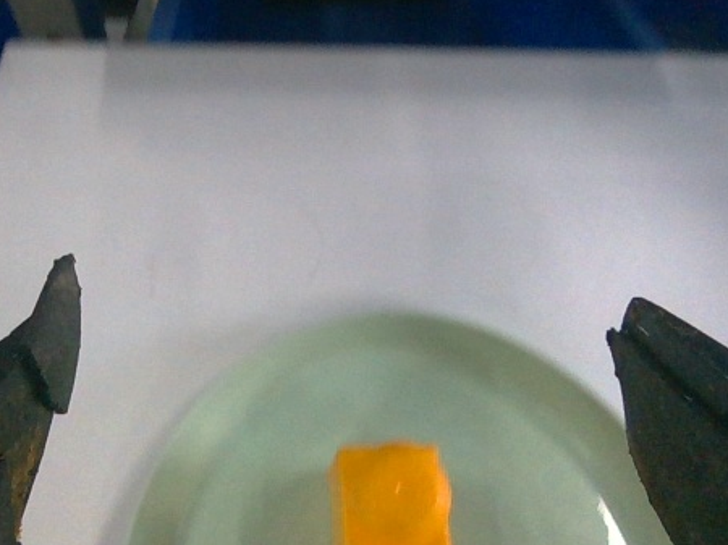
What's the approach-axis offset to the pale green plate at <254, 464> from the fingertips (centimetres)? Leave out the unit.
7.2

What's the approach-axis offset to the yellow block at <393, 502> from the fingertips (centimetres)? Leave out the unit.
3.2

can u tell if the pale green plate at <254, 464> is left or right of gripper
left

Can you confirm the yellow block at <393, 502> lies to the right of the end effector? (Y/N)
Y

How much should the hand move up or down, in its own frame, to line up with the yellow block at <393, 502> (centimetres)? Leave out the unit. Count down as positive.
9.4

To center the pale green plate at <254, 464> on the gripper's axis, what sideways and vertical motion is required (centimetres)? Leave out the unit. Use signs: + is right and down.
[-1.8, 13.2]

